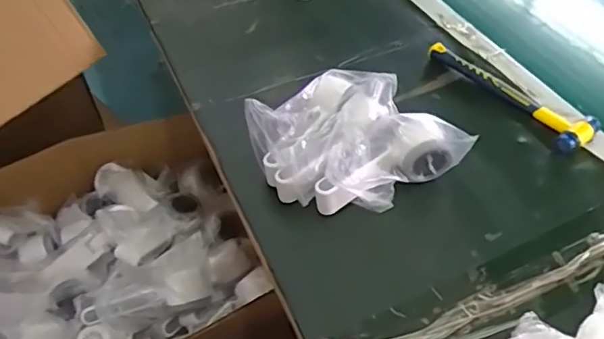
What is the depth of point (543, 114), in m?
0.699
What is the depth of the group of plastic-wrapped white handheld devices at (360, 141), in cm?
62.7
